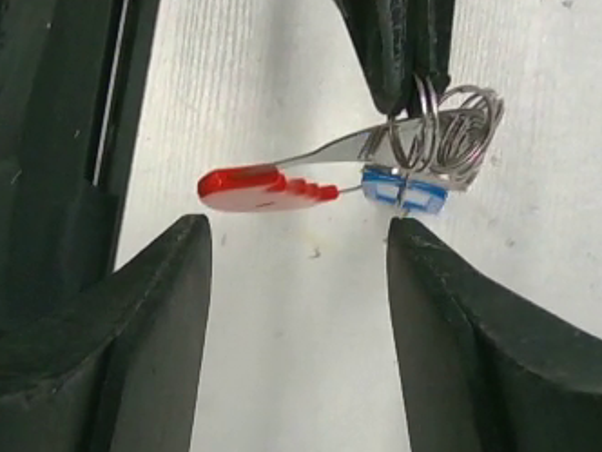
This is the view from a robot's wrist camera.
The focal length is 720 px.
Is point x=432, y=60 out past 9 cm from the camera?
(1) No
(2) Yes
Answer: (2) Yes
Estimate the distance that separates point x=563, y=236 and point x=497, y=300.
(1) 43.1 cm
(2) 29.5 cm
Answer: (2) 29.5 cm
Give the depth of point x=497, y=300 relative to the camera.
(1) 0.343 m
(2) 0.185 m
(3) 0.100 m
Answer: (3) 0.100 m
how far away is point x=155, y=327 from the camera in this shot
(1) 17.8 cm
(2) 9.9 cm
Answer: (2) 9.9 cm
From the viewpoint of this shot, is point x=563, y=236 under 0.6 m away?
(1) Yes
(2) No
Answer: (1) Yes
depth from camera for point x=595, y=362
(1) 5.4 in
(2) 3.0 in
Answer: (2) 3.0 in
